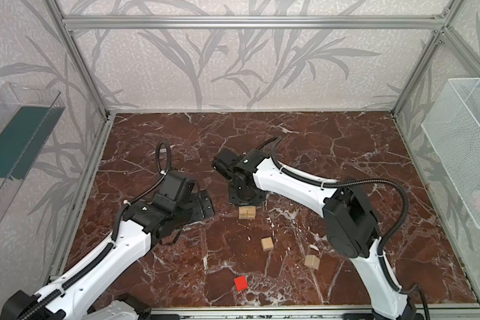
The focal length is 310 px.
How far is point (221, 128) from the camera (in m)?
1.195
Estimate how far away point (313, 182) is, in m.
0.592
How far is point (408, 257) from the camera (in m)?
0.875
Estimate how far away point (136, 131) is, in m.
1.178
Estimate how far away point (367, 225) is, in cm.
57.4
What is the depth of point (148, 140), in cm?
115.6
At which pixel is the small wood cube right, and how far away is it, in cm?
(312, 260), 85.0 cm
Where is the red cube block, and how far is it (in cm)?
(241, 283), 81.9 cm
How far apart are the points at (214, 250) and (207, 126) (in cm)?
48.8
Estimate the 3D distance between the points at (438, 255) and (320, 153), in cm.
45.8
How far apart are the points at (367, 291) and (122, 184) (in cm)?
78.6
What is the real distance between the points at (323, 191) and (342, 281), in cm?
41.1
